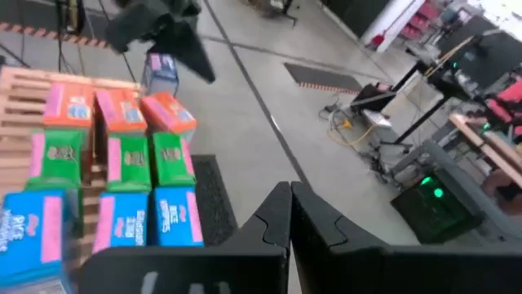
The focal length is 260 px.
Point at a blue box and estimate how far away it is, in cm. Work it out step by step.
Pixel: (178, 225)
Endpoints: (156, 218), (198, 216)
Apparent span = sqrt((198 - 156)^2 + (218 - 216)^2) = 42 px
Real span ≈ 4.0 cm
Depth = focal length * real span / apparent span = 260 * 4.0 / 42 = 24.8 cm
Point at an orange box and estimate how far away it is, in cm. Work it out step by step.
Pixel: (169, 118)
Endpoints: (155, 129), (180, 104)
Apparent span = sqrt((180 - 155)^2 + (129 - 104)^2) = 35 px
Real span ≈ 4.9 cm
Depth = focal length * real span / apparent span = 260 * 4.9 / 35 = 36.4 cm
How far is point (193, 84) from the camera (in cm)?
240.7
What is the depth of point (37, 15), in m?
1.98
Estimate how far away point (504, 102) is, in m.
2.26
